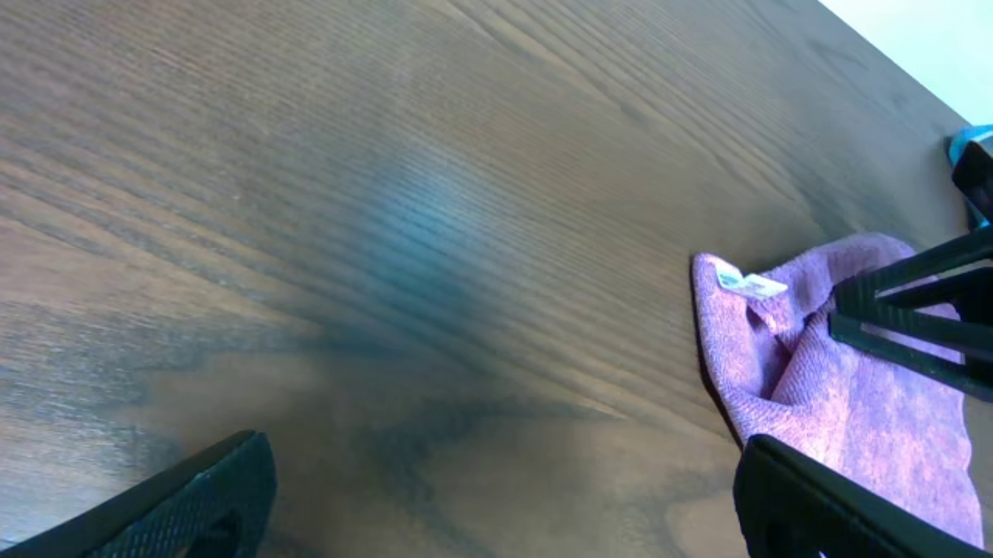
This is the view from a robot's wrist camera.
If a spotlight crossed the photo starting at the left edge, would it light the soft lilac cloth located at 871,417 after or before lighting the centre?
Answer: after
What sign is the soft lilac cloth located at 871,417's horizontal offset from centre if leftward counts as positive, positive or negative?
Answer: negative
